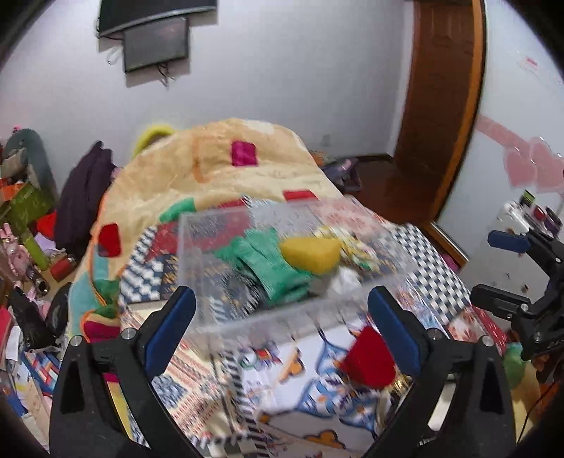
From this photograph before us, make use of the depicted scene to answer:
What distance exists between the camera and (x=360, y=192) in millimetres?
1571

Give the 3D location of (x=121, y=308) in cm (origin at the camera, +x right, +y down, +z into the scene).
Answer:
(-22.6, 11.3, 22.7)

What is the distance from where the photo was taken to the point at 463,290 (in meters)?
0.27

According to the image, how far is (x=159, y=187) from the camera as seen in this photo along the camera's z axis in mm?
538

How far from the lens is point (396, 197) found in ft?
5.15

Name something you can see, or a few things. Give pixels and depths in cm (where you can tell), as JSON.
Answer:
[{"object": "yellow sponge", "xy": [309, 253], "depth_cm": 21.8}, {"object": "clear bin", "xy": [225, 317]}, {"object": "green knit cloth", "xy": [272, 267], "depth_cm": 21.2}]

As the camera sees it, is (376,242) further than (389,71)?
No

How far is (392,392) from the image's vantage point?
15.4 cm

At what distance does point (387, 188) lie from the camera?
5.450 ft

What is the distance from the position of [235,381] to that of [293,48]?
163.8 centimetres

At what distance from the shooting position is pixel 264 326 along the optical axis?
0.17 meters

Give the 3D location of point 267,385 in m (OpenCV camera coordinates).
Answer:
(-0.015, 0.157, 0.174)

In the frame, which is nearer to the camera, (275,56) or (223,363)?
(223,363)

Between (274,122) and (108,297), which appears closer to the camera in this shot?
(108,297)

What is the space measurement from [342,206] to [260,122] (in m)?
0.55

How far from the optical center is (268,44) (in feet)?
3.33

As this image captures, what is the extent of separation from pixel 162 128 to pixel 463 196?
6.011 ft

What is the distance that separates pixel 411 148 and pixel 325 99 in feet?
3.29
